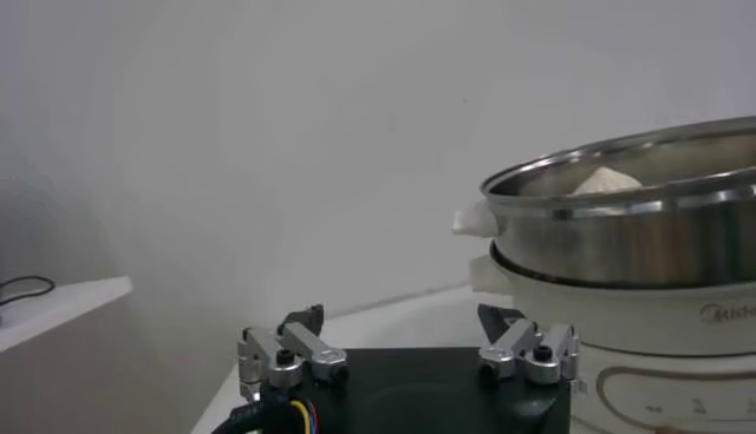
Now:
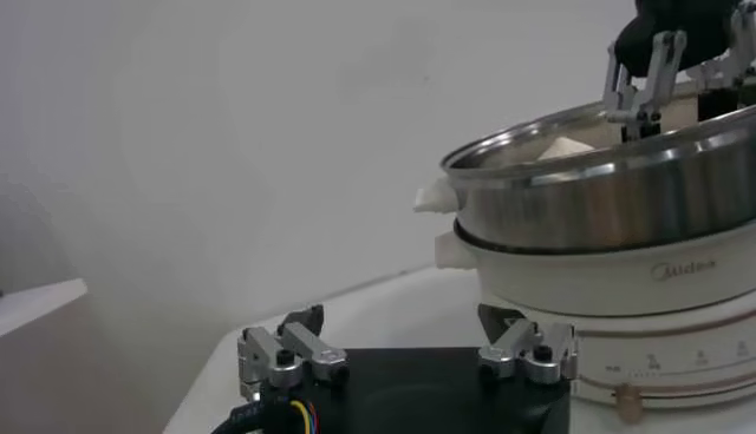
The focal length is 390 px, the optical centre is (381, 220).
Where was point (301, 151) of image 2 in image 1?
[339, 166]
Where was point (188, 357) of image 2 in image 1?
[216, 360]
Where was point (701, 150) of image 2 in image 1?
[755, 194]
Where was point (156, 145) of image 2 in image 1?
[202, 154]
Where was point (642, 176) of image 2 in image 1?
[691, 216]
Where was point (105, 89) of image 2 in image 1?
[160, 99]
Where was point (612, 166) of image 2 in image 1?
[660, 204]
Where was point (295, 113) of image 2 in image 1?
[336, 129]
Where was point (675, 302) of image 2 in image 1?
[724, 346]
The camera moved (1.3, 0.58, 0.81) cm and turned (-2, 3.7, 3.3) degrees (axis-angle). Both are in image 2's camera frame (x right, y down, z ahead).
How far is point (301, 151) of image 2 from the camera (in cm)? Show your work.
Match in image 1: (339, 166)
Lens distortion: small
Corrected for the turn = (339, 166) rotated by (2, -3.7, -3.3) degrees = (310, 155)
Disparity in x = 310 − 301 = 9 px, too small to triangulate
Estimated depth ≈ 67.9 cm
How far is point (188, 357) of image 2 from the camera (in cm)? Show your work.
Match in image 1: (216, 360)
Lens distortion: small
Corrected for the turn = (216, 360) rotated by (2, -3.7, -3.3) degrees = (196, 359)
Disparity in x = 196 − 188 = 8 px, too small to triangulate
Estimated depth ≈ 76.4 cm
